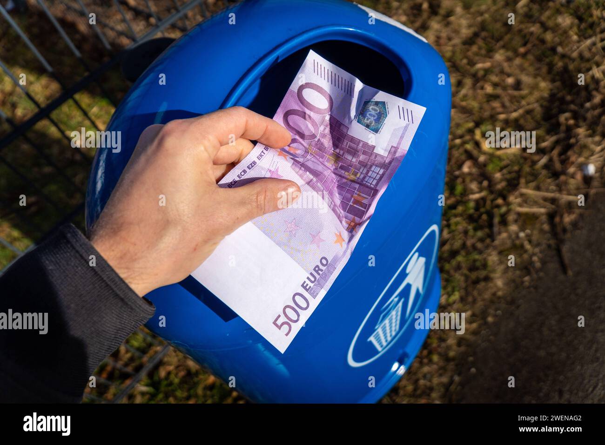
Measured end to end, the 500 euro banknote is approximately fifteen centimetres.
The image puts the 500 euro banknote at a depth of thirty-five centimetres.
